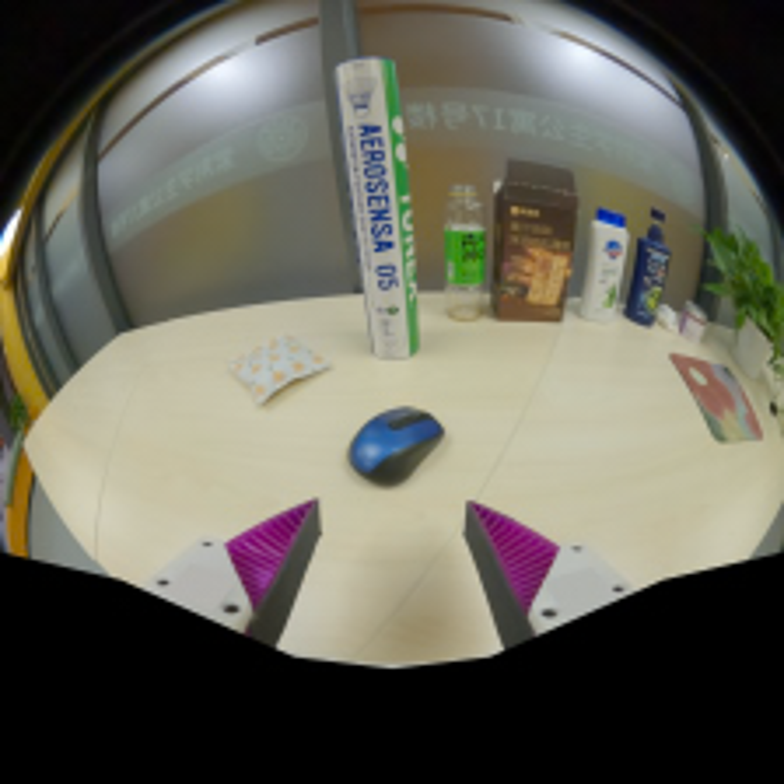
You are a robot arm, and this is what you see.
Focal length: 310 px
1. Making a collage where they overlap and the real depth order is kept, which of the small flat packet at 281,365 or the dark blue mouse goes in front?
the dark blue mouse
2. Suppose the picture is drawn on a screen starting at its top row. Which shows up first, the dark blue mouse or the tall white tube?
the tall white tube
